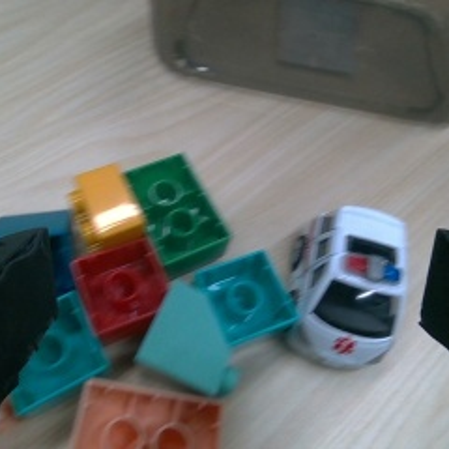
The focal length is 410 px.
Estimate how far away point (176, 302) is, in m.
0.147
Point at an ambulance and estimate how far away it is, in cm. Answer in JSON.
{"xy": [352, 285], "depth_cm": 15.0}
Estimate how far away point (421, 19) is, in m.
0.183
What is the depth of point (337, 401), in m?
0.166
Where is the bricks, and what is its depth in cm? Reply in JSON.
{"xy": [126, 281], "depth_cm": 16.1}
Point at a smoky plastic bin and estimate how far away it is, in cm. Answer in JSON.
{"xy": [356, 49], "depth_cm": 20.4}
